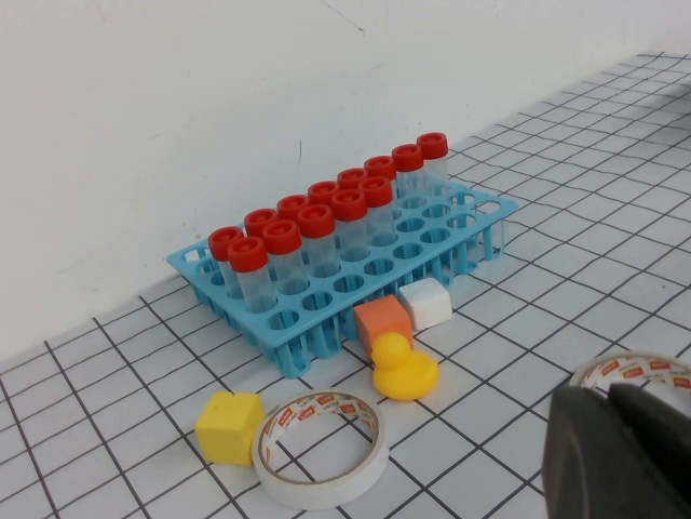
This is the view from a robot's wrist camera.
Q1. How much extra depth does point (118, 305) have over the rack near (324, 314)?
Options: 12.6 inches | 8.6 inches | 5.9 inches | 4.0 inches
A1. 5.9 inches

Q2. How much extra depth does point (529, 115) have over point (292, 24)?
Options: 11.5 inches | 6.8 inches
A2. 11.5 inches

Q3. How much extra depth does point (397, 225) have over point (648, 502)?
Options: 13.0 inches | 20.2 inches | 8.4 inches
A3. 20.2 inches

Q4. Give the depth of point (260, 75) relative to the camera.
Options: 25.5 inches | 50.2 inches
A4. 25.5 inches

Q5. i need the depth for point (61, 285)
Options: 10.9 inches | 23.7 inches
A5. 23.7 inches

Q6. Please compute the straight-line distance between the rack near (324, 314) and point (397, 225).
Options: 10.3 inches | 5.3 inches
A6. 5.3 inches

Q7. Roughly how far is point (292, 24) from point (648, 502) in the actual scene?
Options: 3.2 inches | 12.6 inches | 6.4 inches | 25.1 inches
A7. 25.1 inches

